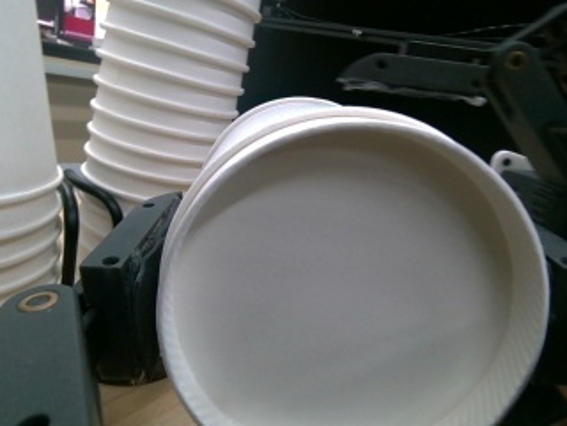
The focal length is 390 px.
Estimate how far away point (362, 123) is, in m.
0.07
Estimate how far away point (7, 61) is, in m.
0.15
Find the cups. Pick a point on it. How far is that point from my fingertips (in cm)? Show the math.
Where the fingertips would meet: pixel (310, 238), depth ≈ 11.4 cm
Cups: pixel (351, 274), depth ≈ 7.5 cm
Ahead = object depth - fingertip depth = 7.5 - 11.4 = -3.9 cm
Right of the fingertips ≈ 0.5 cm
Down from the fingertips ≈ 0.4 cm
Straight-line distance = √(ahead² + right² + down²) = √((-3.9)² + 0.5² + 0.4²) = 4.0 cm
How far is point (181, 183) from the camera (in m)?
0.22
